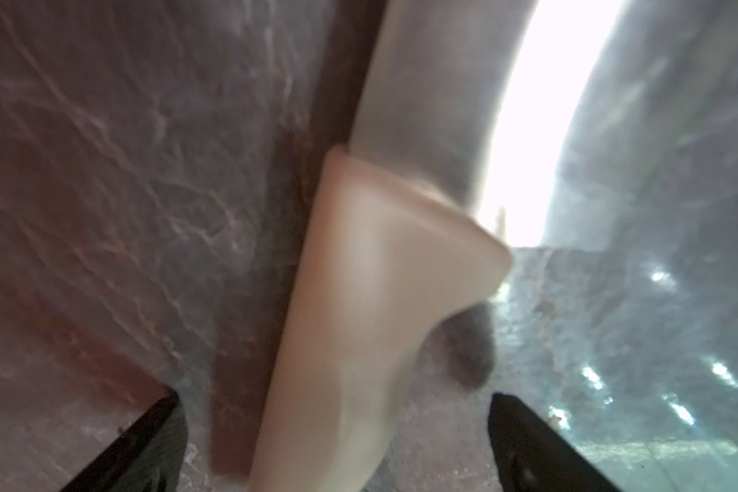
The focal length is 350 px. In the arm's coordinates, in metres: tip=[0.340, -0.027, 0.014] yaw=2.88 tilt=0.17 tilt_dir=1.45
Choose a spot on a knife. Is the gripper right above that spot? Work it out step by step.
Knife: at (445, 186)
Going straight down, the gripper lands at: (334, 395)
Offset right in the picture: about 0.020 m
Offset up in the picture: about 0.063 m
Picture right, in the arm's axes = (cos(yaw), sin(yaw)) = (cos(2.88), sin(2.88)) = (-0.966, 0.259)
Picture up, in the arm's axes = (-sin(yaw), cos(yaw)) = (-0.259, -0.966)
Move = offset right * picture right + offset up * picture up = 0.020 * (-0.966, 0.259) + 0.063 * (-0.259, -0.966) = (-0.036, -0.056) m
New position = tip + move = (0.340, -0.027) + (-0.036, -0.056) = (0.304, -0.083) m
Length of the move = sqrt((-0.036)^2 + (-0.056)^2) = 0.067 m
Lined up (within 0.02 m)? 0.067 >= 0.02, so no
